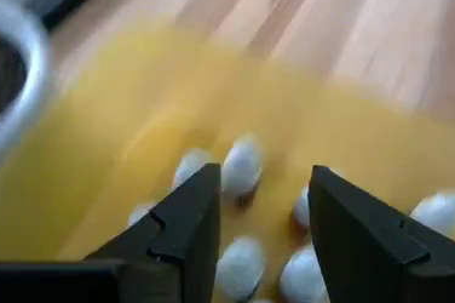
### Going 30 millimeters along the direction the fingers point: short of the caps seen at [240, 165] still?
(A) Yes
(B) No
A

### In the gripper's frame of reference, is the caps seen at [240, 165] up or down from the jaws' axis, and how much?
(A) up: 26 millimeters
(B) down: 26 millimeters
B

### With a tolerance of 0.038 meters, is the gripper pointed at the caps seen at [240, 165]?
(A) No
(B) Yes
B

